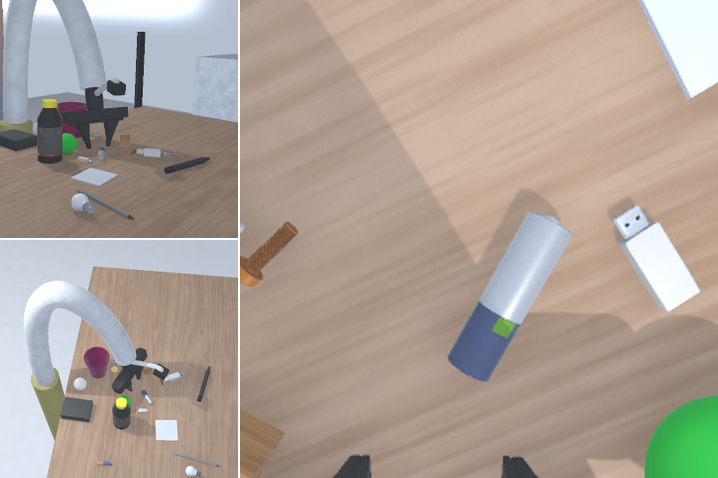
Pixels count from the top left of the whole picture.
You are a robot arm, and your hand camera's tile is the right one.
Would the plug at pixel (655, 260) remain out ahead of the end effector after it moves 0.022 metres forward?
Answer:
No
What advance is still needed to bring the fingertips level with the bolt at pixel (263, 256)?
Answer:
About 1.3 centimetres.
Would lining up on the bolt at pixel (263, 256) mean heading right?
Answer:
No
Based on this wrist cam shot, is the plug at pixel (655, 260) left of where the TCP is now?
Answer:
No
